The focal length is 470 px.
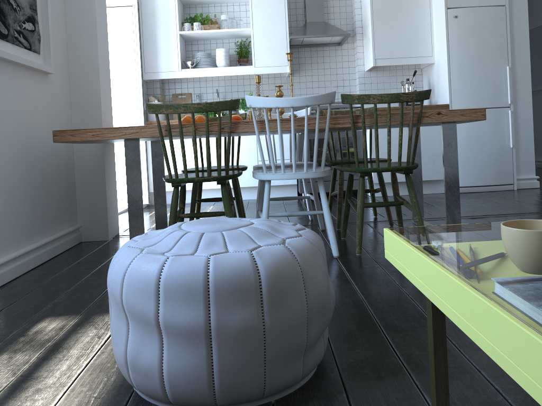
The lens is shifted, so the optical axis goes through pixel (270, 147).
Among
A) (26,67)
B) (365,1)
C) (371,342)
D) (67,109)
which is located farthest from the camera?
(365,1)

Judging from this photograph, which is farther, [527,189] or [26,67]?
[527,189]

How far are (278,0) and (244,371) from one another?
14.6ft

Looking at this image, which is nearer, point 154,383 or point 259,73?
point 154,383

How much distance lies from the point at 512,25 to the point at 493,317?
190 inches

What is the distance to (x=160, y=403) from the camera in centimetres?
109

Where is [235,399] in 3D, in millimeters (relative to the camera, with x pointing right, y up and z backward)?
(-78, -558, -1029)

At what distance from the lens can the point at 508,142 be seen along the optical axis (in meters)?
4.56

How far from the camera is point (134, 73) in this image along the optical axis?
13115mm

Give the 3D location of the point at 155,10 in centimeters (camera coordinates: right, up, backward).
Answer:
(-122, 145, -495)

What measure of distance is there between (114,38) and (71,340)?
13.9 metres

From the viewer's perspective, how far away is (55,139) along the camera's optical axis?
2.37m

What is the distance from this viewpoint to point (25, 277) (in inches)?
90.1

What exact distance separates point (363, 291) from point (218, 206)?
9.21 ft

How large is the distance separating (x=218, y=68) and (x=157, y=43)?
0.69m

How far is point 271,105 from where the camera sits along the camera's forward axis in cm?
227

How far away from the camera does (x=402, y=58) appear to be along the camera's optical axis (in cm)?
486

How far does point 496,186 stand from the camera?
4.55 metres

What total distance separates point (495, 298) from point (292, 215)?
6.85 m

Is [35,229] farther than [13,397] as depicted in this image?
Yes

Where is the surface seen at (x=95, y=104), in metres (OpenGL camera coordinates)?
(-1.17, 0.29, -3.10)

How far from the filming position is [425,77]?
517 centimetres

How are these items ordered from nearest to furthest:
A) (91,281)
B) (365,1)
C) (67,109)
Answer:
(91,281), (67,109), (365,1)
